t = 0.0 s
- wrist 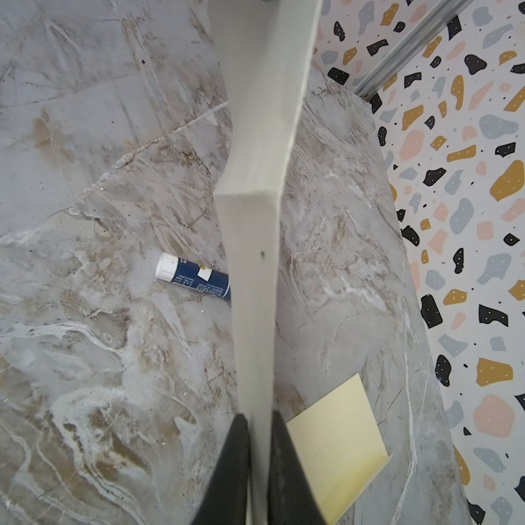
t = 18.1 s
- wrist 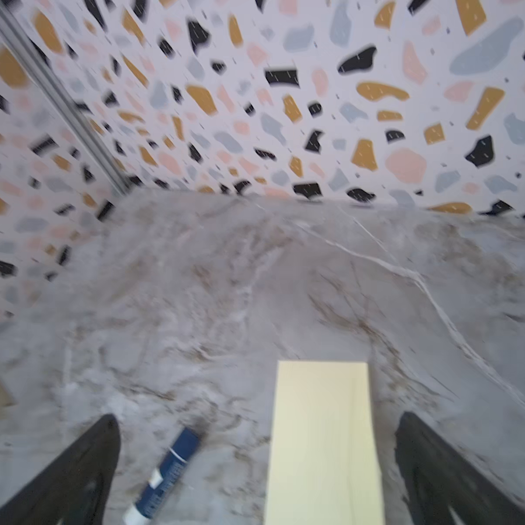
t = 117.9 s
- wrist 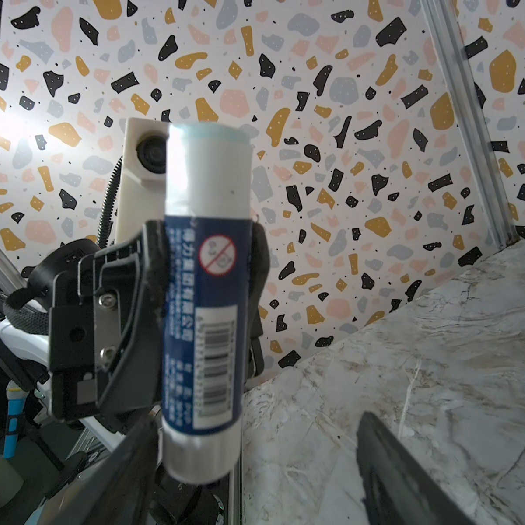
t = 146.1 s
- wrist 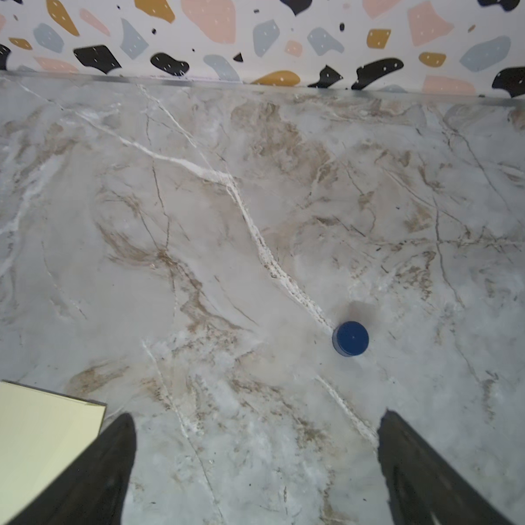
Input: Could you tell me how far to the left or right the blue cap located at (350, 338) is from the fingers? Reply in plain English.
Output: That's 74mm to the right.
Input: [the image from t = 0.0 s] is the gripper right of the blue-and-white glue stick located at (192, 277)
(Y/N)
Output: Y
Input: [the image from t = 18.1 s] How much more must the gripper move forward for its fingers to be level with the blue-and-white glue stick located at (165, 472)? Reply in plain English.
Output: Something like 130mm.
